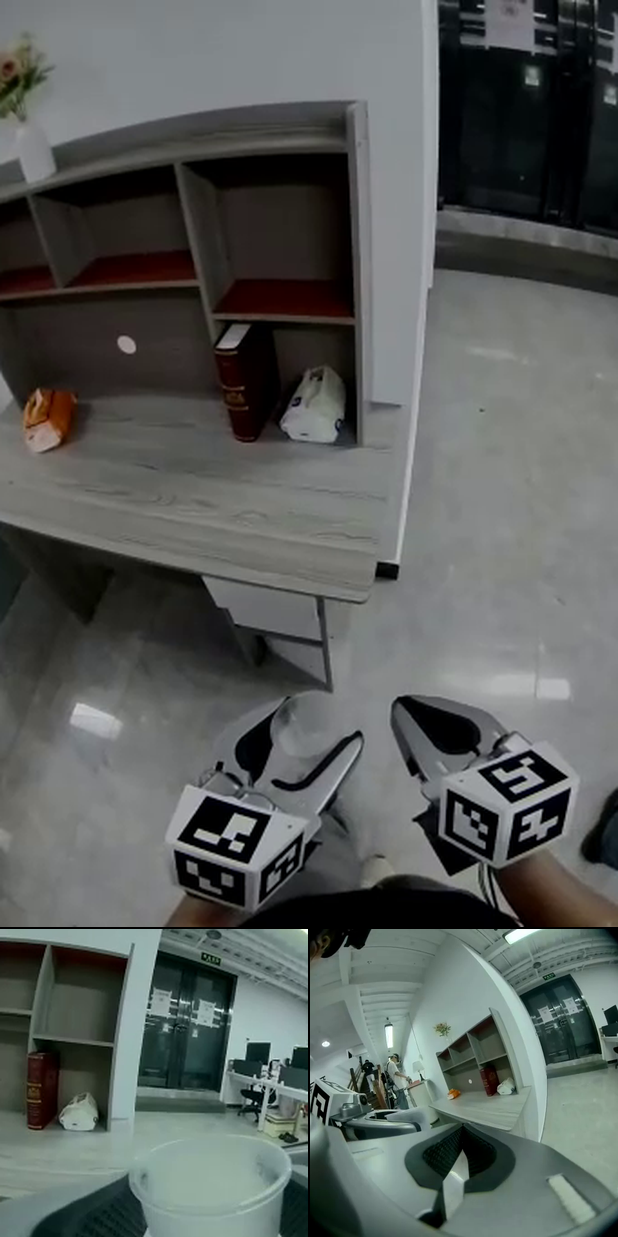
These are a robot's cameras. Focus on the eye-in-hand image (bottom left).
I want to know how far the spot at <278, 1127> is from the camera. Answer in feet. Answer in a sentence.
The spot at <278, 1127> has a depth from the camera of 8.2 feet.
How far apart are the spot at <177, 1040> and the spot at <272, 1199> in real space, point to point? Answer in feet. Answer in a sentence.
The estimated distance from the spot at <272, 1199> to the spot at <177, 1040> is 12.1 feet.
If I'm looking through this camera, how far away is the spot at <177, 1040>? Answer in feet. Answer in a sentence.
The spot at <177, 1040> has a depth from the camera of 11.9 feet.
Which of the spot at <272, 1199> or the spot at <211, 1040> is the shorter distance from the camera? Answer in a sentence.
Of the spot at <272, 1199> and the spot at <211, 1040>, the lower depth value goes to the spot at <272, 1199>.
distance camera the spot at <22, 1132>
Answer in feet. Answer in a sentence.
In this image, the depth of the spot at <22, 1132> is roughly 1.9 feet.
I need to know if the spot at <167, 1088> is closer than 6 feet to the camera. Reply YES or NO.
NO
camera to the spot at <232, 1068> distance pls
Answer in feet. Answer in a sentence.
The spot at <232, 1068> is at a depth of 11.8 feet.
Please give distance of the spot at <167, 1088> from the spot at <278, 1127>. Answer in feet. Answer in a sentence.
Taking depth into account, the spot at <167, 1088> and the spot at <278, 1127> are 6.7 feet apart.
